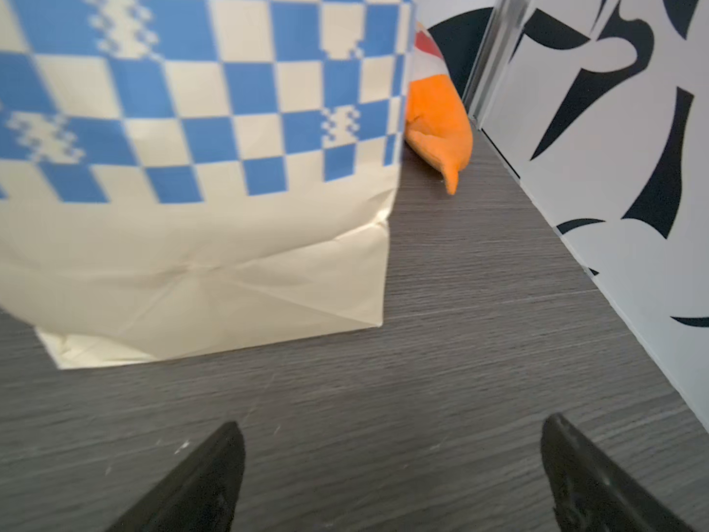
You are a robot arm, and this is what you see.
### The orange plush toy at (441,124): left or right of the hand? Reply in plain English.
The orange plush toy at (441,124) is positioned to the gripper's right.

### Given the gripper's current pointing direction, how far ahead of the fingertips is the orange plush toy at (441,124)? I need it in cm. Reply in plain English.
For the fingertips to be even with the orange plush toy at (441,124), the arm must advance 26.4 cm.

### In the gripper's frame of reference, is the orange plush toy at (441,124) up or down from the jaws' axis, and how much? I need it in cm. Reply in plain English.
In the tool frame, the vertical correction needed to align with the orange plush toy at (441,124) is 4.3 cm up.

